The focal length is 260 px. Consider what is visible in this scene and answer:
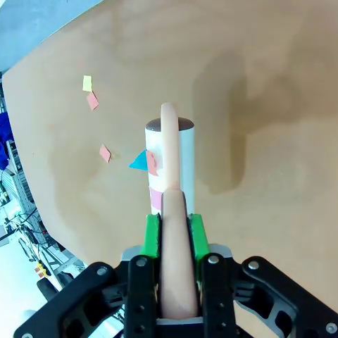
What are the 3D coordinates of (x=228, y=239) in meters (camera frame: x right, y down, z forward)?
(0.070, 0.083, 0.288)

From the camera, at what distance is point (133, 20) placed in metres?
0.262

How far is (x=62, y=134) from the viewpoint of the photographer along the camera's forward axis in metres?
0.473

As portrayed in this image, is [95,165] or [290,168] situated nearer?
[290,168]

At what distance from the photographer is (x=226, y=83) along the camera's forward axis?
0.725 ft

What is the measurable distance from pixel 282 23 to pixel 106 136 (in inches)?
11.21

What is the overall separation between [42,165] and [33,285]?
10.314 ft

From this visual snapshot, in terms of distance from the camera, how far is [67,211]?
2.013 ft

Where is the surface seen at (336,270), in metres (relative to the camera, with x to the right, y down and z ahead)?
(0.169, 0.103, 0.205)

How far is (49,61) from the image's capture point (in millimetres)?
421

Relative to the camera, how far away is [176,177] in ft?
0.546

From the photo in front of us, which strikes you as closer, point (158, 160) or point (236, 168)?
point (158, 160)

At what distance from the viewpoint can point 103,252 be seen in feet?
1.816

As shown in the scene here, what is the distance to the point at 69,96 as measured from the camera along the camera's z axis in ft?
1.344

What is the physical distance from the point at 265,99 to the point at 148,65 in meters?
0.139
